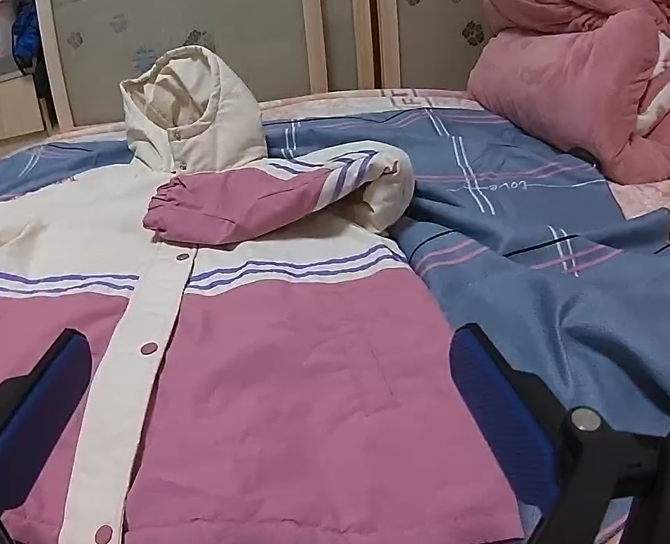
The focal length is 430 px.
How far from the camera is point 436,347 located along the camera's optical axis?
0.320m

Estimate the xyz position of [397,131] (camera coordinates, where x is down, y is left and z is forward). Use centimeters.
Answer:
(-27.2, -12.8, 81.3)

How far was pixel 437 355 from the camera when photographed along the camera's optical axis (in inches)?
12.37

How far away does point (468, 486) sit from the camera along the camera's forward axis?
0.231 meters

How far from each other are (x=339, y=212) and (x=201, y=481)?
0.349m

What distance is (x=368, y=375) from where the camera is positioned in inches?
11.97

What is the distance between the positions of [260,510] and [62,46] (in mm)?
1285

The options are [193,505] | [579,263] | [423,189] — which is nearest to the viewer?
[193,505]

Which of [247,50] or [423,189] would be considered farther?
[247,50]

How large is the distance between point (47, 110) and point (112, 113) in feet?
0.851

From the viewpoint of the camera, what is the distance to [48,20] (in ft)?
2.843

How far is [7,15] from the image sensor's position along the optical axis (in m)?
0.867

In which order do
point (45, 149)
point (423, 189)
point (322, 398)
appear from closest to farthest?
point (322, 398)
point (423, 189)
point (45, 149)

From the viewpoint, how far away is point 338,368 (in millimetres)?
309

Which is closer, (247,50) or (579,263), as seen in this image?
(579,263)

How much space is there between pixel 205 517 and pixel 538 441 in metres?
0.194

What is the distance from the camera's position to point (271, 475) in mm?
230

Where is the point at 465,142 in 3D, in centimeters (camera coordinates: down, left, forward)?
(-22.9, -24.5, 74.4)

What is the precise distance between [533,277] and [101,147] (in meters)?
0.845

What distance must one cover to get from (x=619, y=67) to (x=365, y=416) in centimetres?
75.5

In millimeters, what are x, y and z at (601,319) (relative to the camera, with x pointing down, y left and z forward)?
(48, -227, 315)

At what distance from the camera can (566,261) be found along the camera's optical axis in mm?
417

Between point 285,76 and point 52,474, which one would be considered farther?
point 285,76
